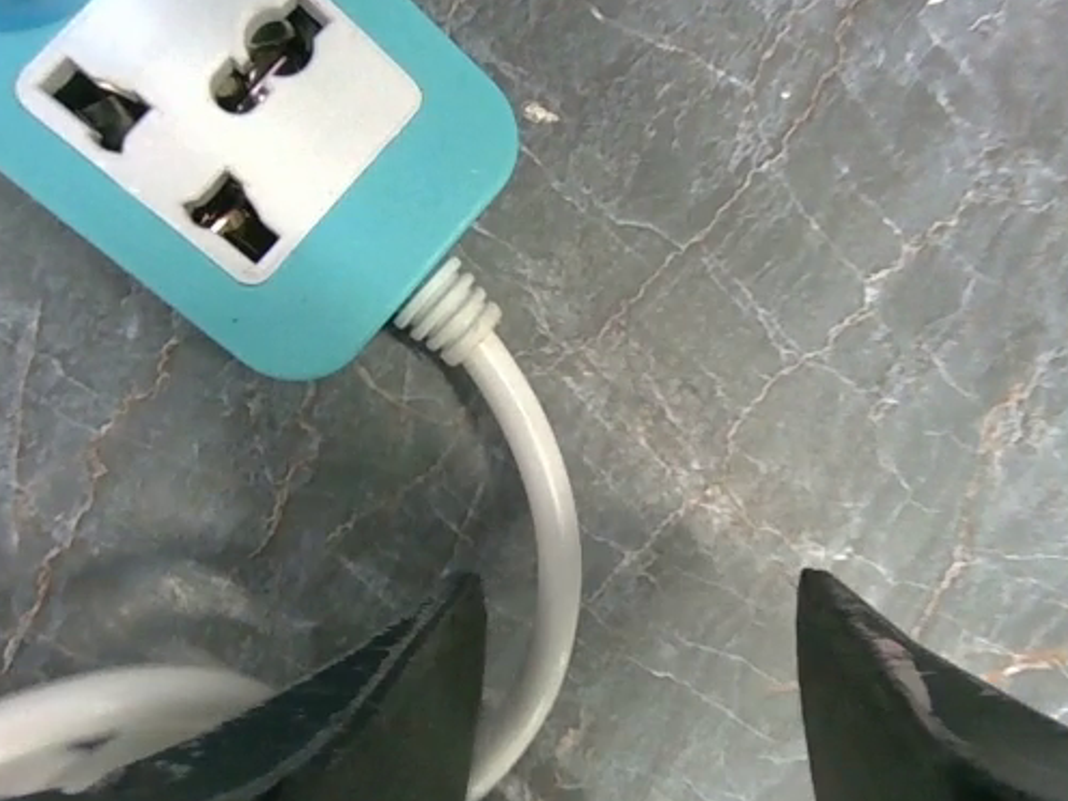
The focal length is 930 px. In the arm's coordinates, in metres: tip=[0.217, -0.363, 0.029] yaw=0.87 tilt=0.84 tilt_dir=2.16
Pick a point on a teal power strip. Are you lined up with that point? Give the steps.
Teal power strip: at (276, 179)
Going straight down, the gripper lands at: (608, 574)
Offset right in the picture ≈ -0.050 m
Offset up in the picture ≈ 0.058 m
Picture right, in the arm's axes = (cos(yaw), sin(yaw)) = (cos(0.87), sin(0.87)) = (0.645, 0.764)
Picture up, in the arm's axes = (-sin(yaw), cos(yaw)) = (-0.764, 0.645)
Move = offset right × picture right + offset up × picture up = -0.050 × (0.645, 0.764) + 0.058 × (-0.764, 0.645) = (-0.077, -0.001) m
Target = tip + move = (0.217, -0.363) + (-0.077, -0.001) = (0.140, -0.364) m
Distance to move = √((-0.077)² + (-0.001)²) = 0.077 m
Lined up (within 0.02 m)? 0.077 ≥ 0.02, so no
